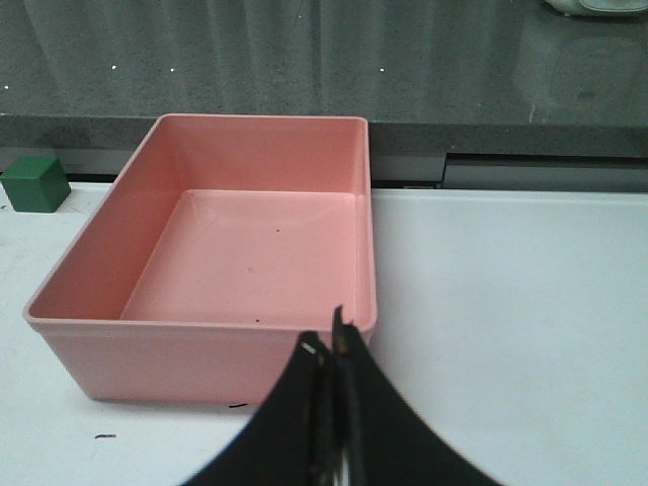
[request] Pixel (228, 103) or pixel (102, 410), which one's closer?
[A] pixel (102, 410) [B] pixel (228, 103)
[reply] A
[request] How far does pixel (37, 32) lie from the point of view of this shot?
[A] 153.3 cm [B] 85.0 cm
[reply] B
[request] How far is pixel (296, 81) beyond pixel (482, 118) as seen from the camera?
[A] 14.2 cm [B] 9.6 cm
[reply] B
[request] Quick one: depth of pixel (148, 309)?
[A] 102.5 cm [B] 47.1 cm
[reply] B
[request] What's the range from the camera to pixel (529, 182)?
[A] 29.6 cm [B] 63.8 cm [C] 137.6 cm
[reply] B
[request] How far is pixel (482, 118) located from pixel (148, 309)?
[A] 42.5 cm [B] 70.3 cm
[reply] A
